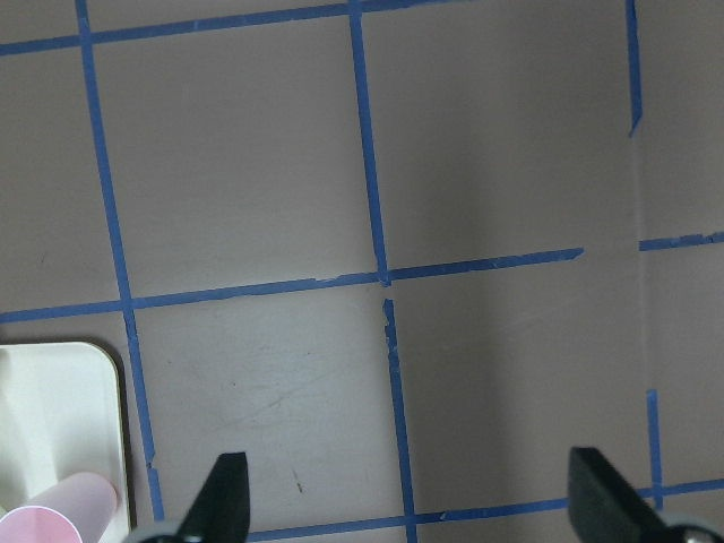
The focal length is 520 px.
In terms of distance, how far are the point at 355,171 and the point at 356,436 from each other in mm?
250

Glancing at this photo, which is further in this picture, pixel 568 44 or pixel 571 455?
pixel 568 44

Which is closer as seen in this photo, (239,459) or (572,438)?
(239,459)

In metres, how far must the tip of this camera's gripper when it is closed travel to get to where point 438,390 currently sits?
0.346

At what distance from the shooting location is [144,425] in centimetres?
49.9

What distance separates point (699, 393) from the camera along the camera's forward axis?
49.9 centimetres

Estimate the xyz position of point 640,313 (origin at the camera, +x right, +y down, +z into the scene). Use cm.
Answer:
(25.8, 3.8, 49.1)

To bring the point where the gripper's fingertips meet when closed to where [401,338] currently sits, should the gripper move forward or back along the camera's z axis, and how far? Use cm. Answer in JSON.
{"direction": "forward", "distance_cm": 33.3}

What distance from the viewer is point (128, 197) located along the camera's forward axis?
1.572 feet

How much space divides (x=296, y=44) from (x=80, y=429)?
0.409 meters

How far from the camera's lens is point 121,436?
0.495 m

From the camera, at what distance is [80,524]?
0.428 m

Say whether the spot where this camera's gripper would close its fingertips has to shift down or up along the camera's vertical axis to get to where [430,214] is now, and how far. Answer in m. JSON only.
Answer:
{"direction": "up", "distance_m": 0.112}

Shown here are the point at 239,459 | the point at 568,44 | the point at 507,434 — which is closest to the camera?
the point at 239,459

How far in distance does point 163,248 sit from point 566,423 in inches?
16.28

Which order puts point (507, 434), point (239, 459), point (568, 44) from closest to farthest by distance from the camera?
1. point (239, 459)
2. point (568, 44)
3. point (507, 434)

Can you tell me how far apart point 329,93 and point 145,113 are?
6.57 inches

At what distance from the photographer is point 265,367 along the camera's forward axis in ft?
1.624

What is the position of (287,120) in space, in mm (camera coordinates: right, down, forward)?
(-70, -138, 473)

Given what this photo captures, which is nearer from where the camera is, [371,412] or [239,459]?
[239,459]

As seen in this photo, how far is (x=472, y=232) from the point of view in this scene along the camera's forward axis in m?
0.484

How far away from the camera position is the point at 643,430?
50.2 centimetres

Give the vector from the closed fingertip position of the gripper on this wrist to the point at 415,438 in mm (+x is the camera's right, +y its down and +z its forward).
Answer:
(36, 100, 342)

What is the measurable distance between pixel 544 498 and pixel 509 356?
14.5cm

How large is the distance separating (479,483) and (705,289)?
0.281 metres

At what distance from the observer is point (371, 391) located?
49.8 cm

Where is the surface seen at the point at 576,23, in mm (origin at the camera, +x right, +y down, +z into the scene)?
(188, -223, 466)
